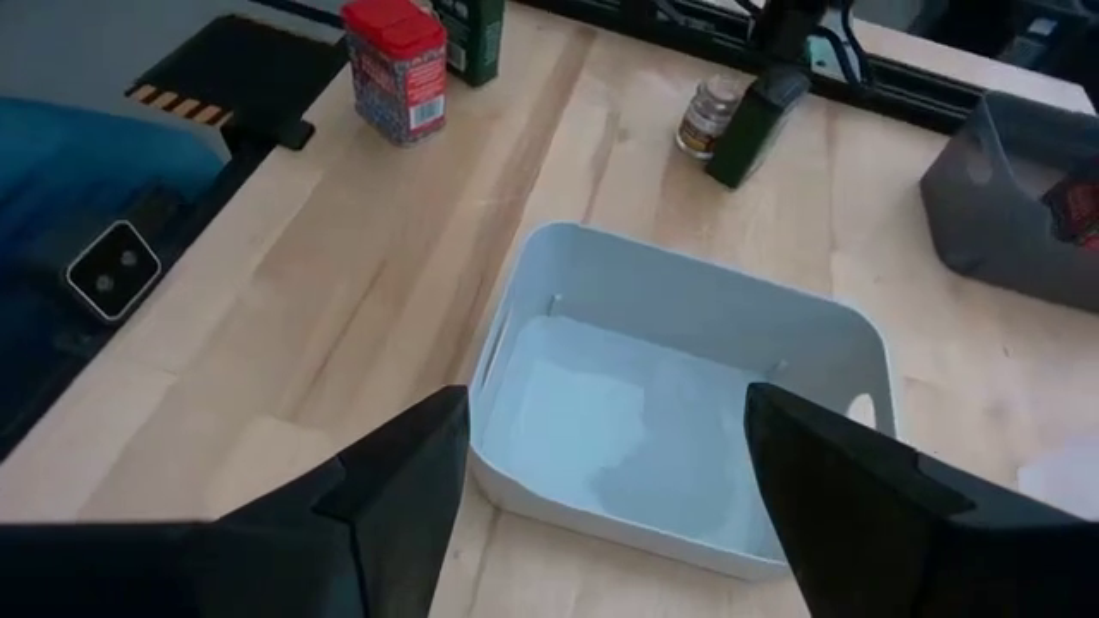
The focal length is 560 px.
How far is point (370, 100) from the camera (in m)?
0.40
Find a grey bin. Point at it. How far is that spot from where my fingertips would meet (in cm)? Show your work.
Where the fingertips would meet: at (608, 406), depth ~ 10.9 cm
Grey bin: at (1024, 139), depth ~ 47.1 cm
Ahead = object depth - fingertip depth = 47.1 - 10.9 = 36.2 cm
Right of the fingertips ~ 39.3 cm
Down from the fingertips ~ -16.7 cm
Straight-line distance = sqrt(ahead**2 + right**2 + down**2) = sqrt(36.2**2 + 39.3**2 + (-16.7)**2) = 56.0 cm
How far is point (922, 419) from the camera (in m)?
0.36
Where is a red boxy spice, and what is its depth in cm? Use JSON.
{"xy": [395, 35], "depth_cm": 35.4}
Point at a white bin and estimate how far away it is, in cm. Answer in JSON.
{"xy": [639, 332], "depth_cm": 34.8}
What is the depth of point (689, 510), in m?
0.30
